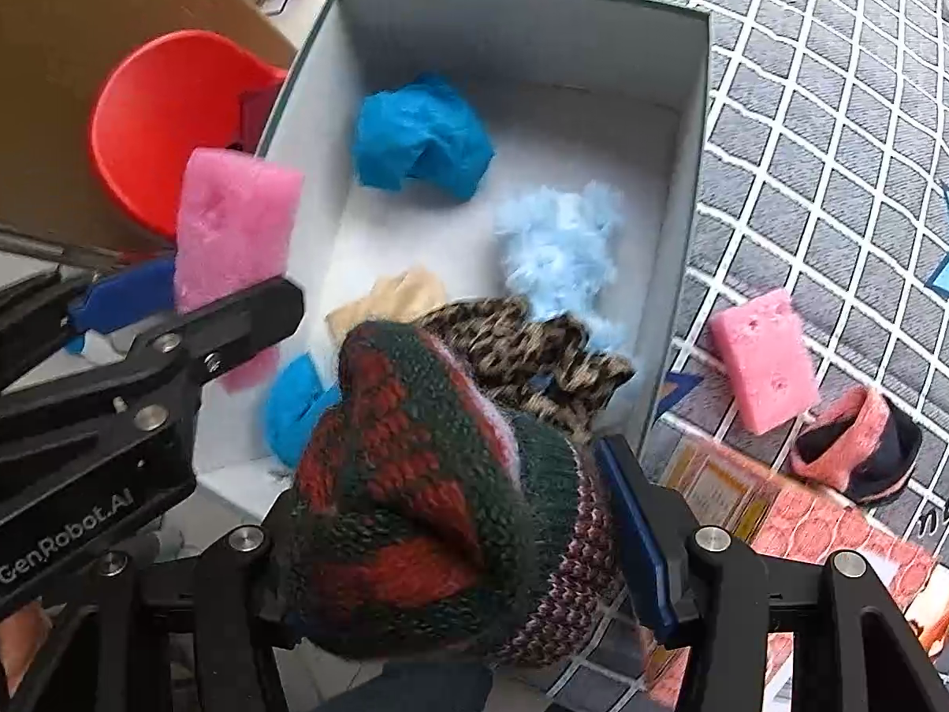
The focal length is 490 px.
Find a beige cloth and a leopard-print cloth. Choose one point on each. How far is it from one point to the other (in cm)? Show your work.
Beige cloth: pixel (399, 296), depth ≈ 24.8 cm
Leopard-print cloth: pixel (539, 356), depth ≈ 18.8 cm
Gap across the image ≈ 7.0 cm
Depth gap = 24.8 − 18.8 = 6.0 cm
Straight-line distance = √(gap across the image² + depth gap²) = √(7.0² + 6.0²) = 9.2 cm
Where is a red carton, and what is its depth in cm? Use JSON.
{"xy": [816, 527], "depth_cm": 10.3}
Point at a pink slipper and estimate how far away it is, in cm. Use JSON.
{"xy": [854, 445], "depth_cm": 18.5}
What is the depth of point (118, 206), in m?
0.453
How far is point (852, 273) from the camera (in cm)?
23.4
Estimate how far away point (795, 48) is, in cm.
24.8
